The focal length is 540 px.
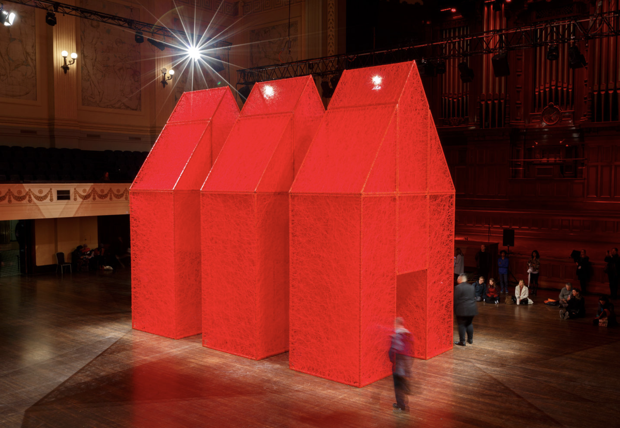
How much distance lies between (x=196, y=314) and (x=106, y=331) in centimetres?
169

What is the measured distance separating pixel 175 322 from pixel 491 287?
6918 millimetres

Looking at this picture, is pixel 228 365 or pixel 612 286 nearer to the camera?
pixel 228 365

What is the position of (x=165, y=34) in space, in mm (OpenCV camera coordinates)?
(-4470, -5541, 16812)

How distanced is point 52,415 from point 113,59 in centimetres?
1343

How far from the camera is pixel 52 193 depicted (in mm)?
14148

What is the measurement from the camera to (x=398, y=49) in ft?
44.2

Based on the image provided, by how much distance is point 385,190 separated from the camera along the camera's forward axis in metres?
7.27

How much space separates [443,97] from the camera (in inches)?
638

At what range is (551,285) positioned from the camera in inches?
524

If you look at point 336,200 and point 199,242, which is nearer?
point 336,200

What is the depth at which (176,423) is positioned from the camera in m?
6.05

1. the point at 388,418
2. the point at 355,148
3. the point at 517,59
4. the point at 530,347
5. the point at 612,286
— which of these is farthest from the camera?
the point at 517,59

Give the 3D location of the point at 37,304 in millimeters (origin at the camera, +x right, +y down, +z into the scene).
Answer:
(-5884, 1946, 11727)

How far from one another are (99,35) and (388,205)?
43.7 feet

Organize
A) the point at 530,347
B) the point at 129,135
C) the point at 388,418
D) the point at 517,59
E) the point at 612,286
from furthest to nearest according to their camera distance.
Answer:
1. the point at 129,135
2. the point at 517,59
3. the point at 612,286
4. the point at 530,347
5. the point at 388,418

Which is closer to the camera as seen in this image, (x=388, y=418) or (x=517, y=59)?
(x=388, y=418)

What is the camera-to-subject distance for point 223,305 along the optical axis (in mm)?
8461

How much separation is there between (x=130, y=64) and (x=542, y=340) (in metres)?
14.7

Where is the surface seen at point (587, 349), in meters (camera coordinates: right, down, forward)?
(4.42, 2.15, 8.66)

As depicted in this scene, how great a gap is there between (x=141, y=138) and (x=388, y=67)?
40.9 ft

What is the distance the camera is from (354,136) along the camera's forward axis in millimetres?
7488

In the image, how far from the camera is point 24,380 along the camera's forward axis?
7.37 meters
